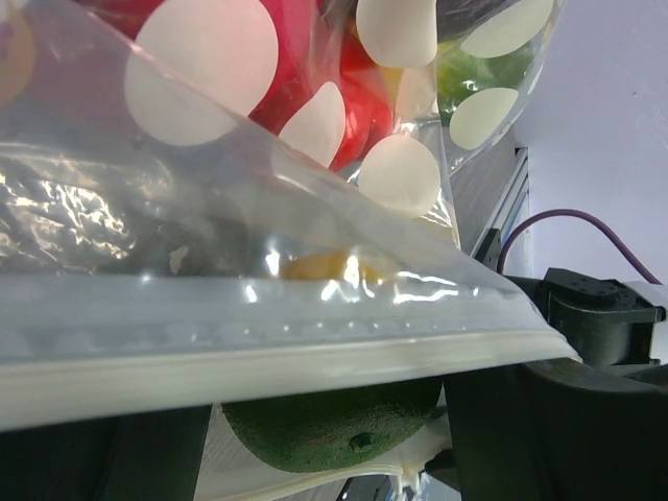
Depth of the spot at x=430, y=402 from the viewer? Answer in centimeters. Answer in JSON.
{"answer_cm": 12.1}
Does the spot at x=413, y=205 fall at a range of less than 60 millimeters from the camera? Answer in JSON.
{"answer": false}
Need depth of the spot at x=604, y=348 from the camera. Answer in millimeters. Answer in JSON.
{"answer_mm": 336}
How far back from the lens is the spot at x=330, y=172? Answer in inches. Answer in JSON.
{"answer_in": 5.0}
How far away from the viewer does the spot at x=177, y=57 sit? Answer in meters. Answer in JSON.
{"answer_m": 0.082}
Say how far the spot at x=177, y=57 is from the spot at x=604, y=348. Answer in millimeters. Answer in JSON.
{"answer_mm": 380}
